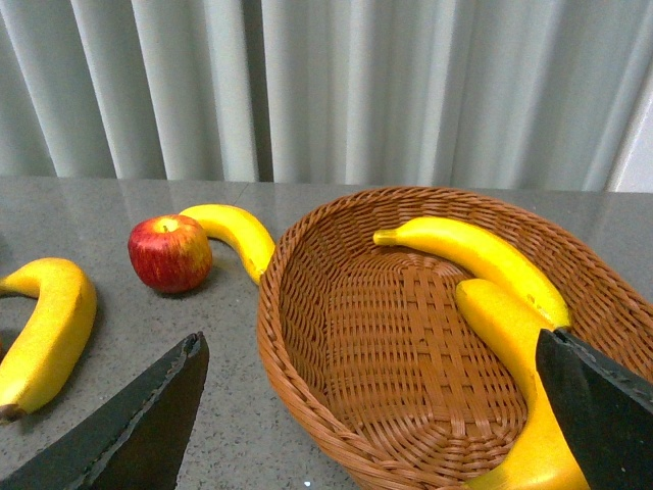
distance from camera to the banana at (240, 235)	41 centimetres
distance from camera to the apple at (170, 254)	35 centimetres
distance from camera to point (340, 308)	34 centimetres
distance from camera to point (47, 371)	26 centimetres
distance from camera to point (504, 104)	59 centimetres
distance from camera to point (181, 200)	57 centimetres
